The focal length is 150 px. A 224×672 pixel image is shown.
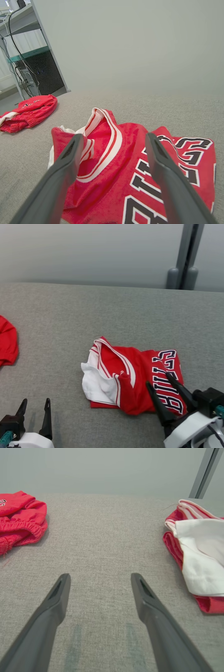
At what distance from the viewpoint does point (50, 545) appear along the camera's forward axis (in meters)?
0.215

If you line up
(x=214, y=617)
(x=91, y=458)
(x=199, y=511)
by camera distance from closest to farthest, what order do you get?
1. (x=214, y=617)
2. (x=199, y=511)
3. (x=91, y=458)

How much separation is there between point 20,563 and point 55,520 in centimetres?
11.3

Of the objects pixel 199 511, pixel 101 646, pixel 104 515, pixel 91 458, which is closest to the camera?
pixel 101 646

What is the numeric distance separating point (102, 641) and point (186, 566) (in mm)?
108

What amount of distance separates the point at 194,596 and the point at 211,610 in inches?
0.82

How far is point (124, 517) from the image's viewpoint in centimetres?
28.1

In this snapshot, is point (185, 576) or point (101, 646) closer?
point (101, 646)

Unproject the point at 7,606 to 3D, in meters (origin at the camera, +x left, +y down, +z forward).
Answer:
(0.108, 0.049, 0.148)

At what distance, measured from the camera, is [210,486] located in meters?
0.659

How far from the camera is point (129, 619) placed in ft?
0.476

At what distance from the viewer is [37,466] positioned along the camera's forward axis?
24.48 inches

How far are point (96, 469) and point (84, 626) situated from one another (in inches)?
25.59

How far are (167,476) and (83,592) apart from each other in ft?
2.144

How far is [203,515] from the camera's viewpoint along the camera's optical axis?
195 millimetres

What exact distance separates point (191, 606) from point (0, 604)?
198 millimetres

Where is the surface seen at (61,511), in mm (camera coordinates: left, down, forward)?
(100, -97, 303)

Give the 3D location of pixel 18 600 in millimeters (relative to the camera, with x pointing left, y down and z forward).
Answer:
(98, 43, 154)

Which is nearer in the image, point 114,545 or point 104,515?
point 114,545

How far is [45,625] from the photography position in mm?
66

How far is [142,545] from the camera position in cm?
21.9

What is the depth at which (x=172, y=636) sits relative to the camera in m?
0.061

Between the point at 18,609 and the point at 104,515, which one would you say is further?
the point at 104,515
